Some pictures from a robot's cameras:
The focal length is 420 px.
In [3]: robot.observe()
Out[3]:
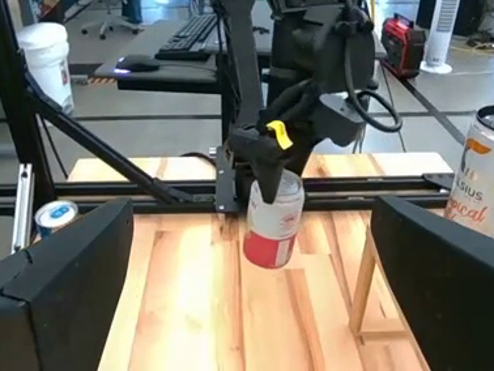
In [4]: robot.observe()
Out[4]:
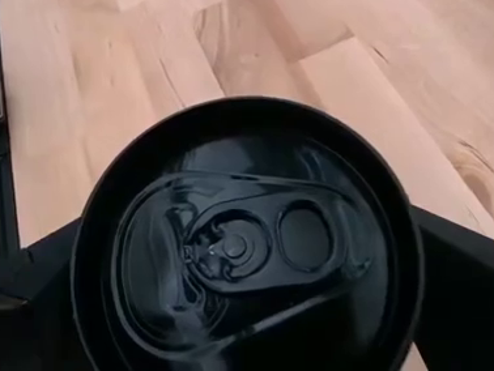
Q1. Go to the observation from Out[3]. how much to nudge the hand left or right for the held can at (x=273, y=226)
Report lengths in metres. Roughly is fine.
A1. Right: 0.06 m.

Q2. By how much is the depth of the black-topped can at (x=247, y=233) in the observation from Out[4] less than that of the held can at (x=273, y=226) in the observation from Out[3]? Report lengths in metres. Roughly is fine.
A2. 0.44 m.

